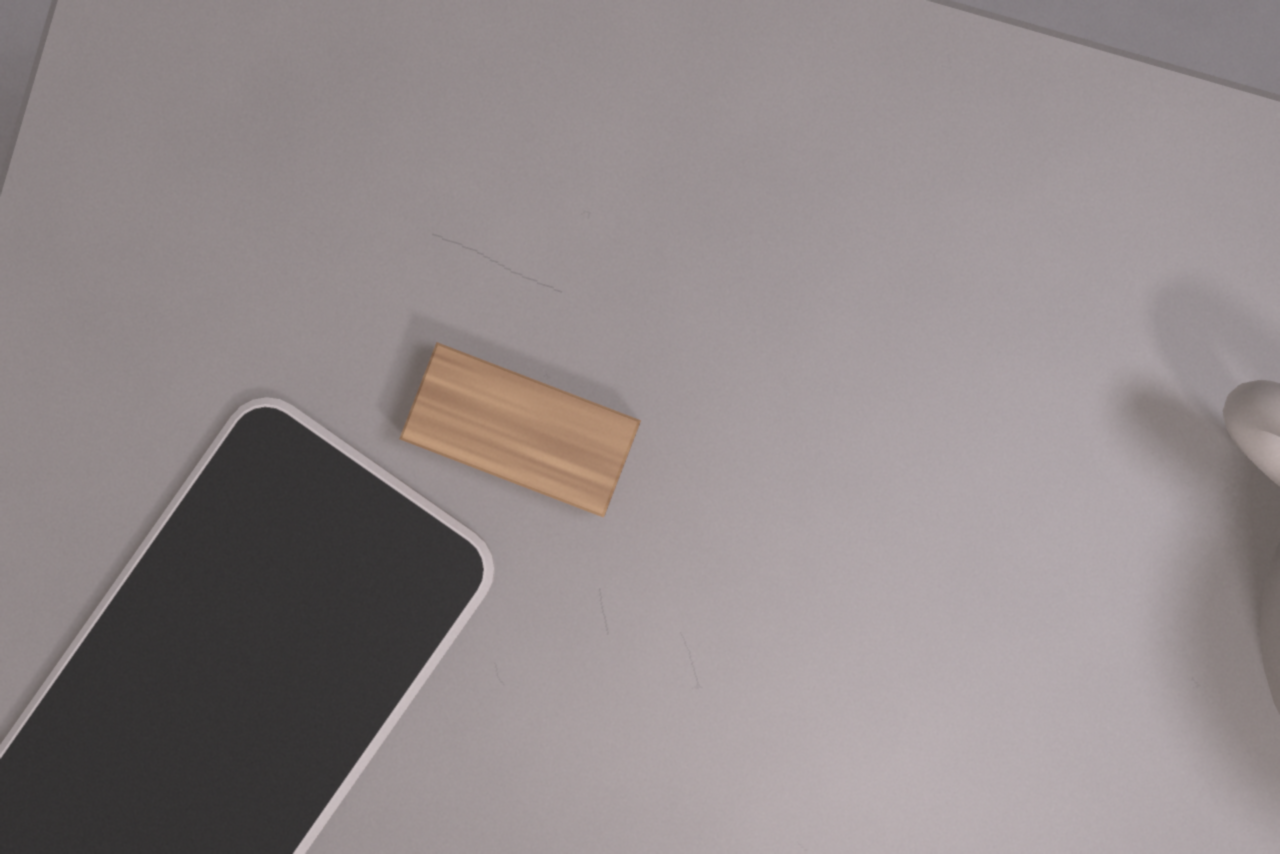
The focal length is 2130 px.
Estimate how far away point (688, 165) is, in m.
0.47
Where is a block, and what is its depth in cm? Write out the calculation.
Location: (520, 429)
Edge pixels: (418, 390), (622, 468)
Size in the image = sqrt((622 - 418)^2 + (468 - 390)^2) = 218 px
Real size ≈ 4.6 cm
Distance from the camera = focal length * real size / size in the image = 2130 * 4.6 / 218 = 44.9 cm
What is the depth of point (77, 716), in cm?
46.3
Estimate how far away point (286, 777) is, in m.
0.46
